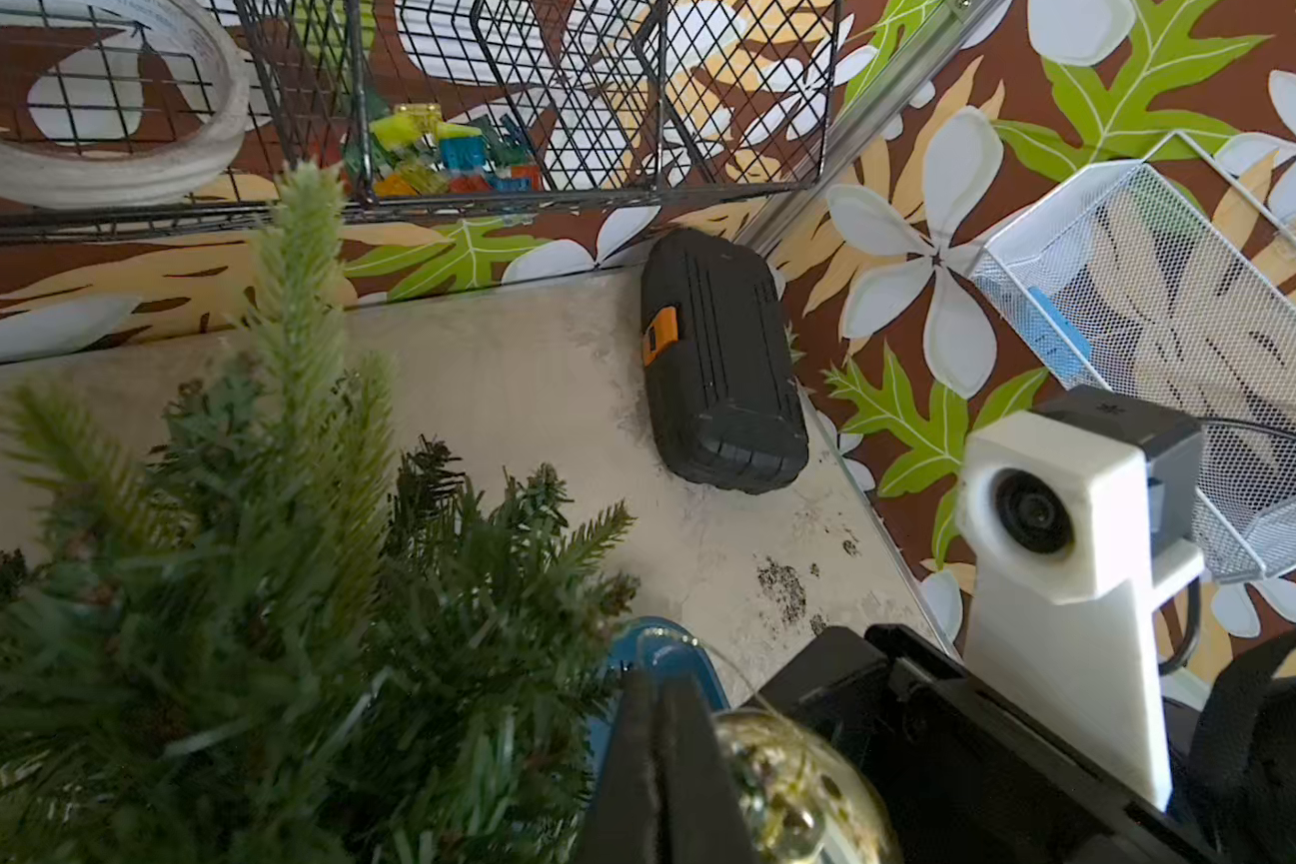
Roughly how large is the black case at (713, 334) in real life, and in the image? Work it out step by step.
Actual span ≈ 25.0 cm
Endpoints: (696, 231), (739, 489)
Apparent span = √((739 - 696)² + (489 - 231)²) = 262 px
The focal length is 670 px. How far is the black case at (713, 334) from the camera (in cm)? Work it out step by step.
Depth = focal length × actual span / apparent span = 670 × 25.0 / 262 = 63.9 cm
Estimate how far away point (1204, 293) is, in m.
0.526
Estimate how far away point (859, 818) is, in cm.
12.5
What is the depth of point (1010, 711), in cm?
17.0
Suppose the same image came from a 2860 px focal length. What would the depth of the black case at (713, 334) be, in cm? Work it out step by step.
Depth = focal length × actual span / apparent span = 2860 × 25.0 / 262 = 272.9 cm
